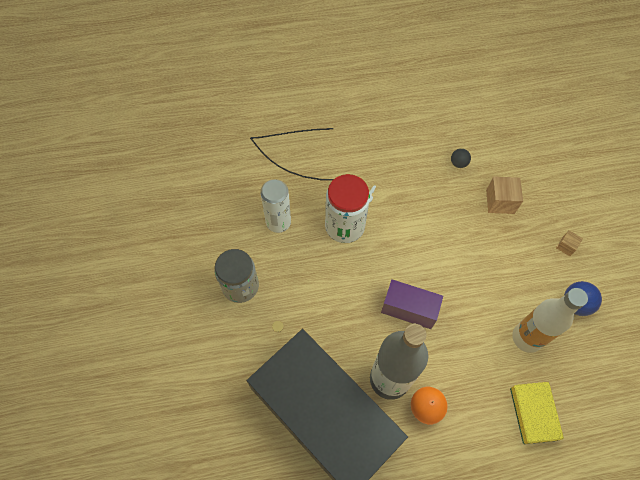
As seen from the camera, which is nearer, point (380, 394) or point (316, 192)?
point (380, 394)

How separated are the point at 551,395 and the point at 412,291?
0.305m

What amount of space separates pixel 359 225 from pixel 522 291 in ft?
1.152

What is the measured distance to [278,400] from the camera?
95.8cm

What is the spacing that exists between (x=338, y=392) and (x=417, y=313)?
21.1 centimetres

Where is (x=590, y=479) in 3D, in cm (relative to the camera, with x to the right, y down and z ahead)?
(46.8, 41.4, 98.5)

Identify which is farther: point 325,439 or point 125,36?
point 125,36

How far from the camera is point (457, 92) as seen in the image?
4.401 ft

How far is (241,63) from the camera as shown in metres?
1.376

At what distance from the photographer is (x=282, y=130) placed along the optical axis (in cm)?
129.3

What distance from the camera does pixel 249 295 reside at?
1.095 metres

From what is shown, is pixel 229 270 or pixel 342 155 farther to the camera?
pixel 342 155

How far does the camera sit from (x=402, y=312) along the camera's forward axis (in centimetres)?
106.8

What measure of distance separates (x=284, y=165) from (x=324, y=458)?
0.621m

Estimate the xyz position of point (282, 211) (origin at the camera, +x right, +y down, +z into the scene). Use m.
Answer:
(-0.073, -0.055, 1.102)

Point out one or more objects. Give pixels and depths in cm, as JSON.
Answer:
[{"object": "ball", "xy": [460, 158], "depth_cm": 121.8}, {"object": "jar", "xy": [236, 275], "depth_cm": 102.9}]

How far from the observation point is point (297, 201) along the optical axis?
121.5 centimetres

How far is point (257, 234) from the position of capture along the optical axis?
1.182 meters
